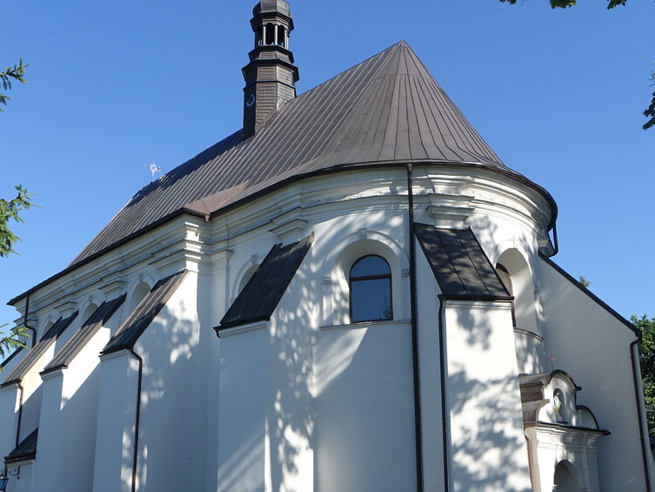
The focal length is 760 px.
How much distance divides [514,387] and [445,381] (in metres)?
1.34

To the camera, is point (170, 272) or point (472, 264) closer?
point (472, 264)

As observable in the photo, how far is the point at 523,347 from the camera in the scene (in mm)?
18006

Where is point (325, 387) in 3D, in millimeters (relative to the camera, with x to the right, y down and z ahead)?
(-37, 3136, 16832)

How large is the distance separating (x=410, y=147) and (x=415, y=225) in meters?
2.30

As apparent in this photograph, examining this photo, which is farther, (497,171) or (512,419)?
(497,171)

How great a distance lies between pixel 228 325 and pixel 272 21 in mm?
14917

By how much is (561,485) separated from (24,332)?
12.6 metres

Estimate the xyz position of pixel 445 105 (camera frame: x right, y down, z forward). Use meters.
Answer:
(3.26, -3.84, 21.13)

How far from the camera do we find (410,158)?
1798 centimetres

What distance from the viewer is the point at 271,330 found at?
16183mm

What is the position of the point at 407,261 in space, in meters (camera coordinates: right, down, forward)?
(1.80, 0.36, 17.11)

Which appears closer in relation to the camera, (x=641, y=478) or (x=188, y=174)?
(x=641, y=478)

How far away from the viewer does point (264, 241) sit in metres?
19.2

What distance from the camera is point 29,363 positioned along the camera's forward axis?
24764 millimetres

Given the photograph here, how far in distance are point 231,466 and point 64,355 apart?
8011 mm

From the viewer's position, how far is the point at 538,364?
723 inches

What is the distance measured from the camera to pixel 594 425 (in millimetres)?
17723

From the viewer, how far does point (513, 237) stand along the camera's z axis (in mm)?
18531

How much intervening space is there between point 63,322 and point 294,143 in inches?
414

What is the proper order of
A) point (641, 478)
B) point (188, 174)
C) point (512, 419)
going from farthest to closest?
1. point (188, 174)
2. point (641, 478)
3. point (512, 419)

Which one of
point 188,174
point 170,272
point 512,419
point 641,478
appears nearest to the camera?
point 512,419

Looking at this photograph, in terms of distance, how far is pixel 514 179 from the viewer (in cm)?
1845
